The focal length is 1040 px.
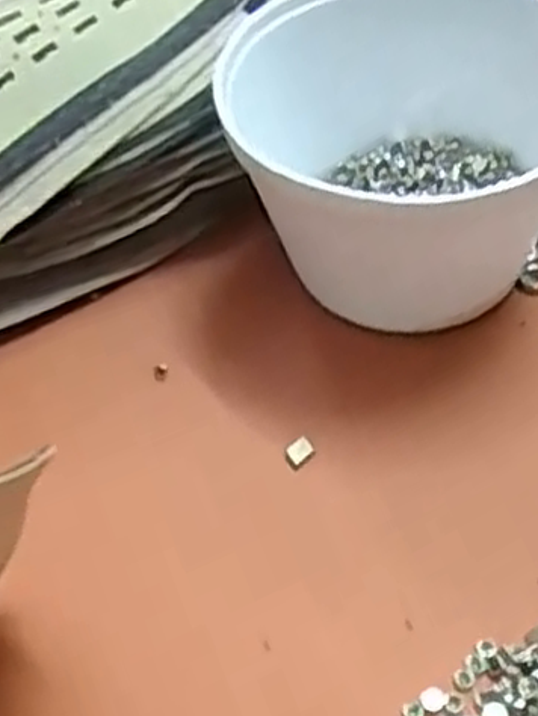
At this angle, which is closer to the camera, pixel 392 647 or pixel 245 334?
pixel 392 647

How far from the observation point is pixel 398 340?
381mm

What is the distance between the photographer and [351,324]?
1.253 ft

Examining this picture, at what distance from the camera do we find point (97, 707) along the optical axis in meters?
0.293

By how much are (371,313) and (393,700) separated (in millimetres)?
144

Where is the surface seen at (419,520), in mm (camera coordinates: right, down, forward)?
(48, 52, 327)

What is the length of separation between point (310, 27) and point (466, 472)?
0.173m

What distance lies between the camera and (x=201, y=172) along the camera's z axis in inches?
15.68

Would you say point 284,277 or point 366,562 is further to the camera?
point 284,277

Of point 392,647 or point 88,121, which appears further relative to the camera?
point 88,121

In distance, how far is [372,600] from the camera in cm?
30.6

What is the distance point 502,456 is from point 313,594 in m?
0.082

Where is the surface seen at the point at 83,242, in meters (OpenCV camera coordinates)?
(-0.066, -0.041, 0.388)

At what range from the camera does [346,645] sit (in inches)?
11.71

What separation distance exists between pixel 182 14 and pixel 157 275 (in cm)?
9.5

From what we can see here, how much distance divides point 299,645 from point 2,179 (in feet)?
0.611

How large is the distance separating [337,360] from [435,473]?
6.0 centimetres

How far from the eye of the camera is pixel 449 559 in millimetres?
316

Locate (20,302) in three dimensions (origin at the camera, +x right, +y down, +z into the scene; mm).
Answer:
(-90, -20, 391)

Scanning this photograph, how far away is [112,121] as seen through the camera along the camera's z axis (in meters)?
0.376

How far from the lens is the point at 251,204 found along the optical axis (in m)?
0.417
